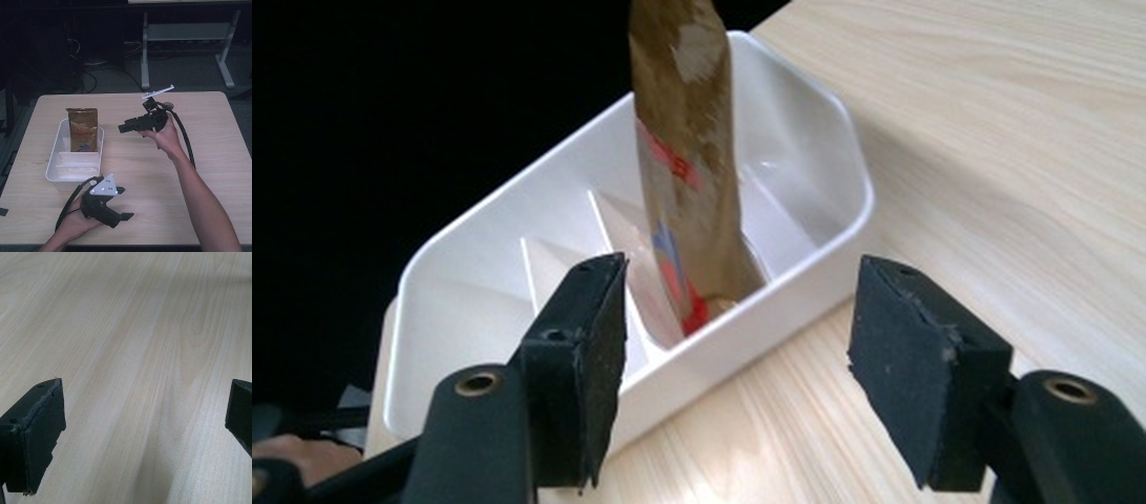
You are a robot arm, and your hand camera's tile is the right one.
Q: Can you tell me which is farther away, pixel (363,342) or the pouch seen at (686,149)?
(A) pixel (363,342) (B) the pouch seen at (686,149)
A: (A)
Q: Pixel (942,269) — depth?
(A) 24 centimetres (B) 11 centimetres (C) 16 centimetres (D) 7 centimetres
A: (A)
Q: how about pixel (889,208), is it farther than 10 centimetres from the camera
(A) No (B) Yes
A: (B)
Q: How far is the pouch seen at (686,149) away from pixel (889,208)?
(A) 21 centimetres (B) 13 centimetres
A: (B)
